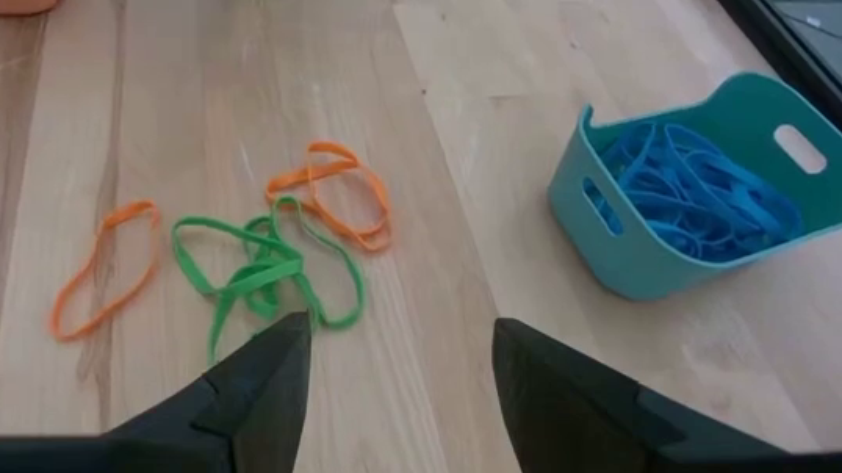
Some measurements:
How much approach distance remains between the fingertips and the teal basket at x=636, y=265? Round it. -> Close to 13 centimetres.
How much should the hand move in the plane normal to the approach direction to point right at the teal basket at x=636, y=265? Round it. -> The gripper should go 12 centimetres to the right and 4 centimetres down.
